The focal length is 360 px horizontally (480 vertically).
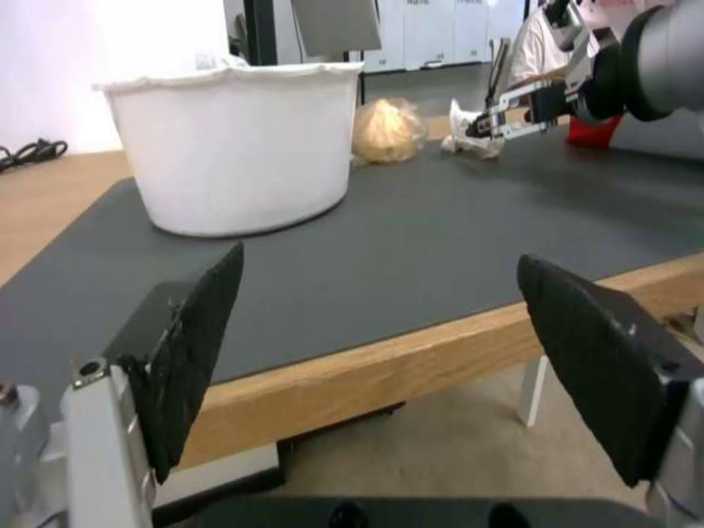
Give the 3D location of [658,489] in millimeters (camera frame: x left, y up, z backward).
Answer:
(-64, -35, -74)

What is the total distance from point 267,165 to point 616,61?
0.303 meters

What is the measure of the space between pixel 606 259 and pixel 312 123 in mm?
211

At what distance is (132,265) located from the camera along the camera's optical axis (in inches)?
9.75

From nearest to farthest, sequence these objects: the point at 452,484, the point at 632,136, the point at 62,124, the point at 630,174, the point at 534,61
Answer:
the point at 630,174 < the point at 632,136 < the point at 62,124 < the point at 452,484 < the point at 534,61

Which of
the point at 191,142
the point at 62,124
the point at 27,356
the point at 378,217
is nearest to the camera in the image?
the point at 27,356

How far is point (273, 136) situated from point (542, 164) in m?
0.322

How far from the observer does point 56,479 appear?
0.069 m

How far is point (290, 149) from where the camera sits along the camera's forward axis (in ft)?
0.858

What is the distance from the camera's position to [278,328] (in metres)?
0.184

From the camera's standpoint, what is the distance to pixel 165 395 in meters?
0.081

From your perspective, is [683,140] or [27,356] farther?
[683,140]

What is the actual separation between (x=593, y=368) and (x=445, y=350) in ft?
0.292

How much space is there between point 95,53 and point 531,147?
2.524 ft

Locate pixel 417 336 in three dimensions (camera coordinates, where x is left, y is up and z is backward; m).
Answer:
(-0.032, -0.026, -0.177)

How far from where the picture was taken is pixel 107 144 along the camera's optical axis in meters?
0.692

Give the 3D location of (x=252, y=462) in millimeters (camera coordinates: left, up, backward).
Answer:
(288, -423, -1015)

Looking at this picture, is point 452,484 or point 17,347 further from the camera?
point 452,484

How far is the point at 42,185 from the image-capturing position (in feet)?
1.504

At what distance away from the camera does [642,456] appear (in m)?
0.075

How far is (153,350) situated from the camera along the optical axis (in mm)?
78

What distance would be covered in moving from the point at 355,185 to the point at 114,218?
234 millimetres

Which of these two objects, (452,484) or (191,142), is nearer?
(191,142)
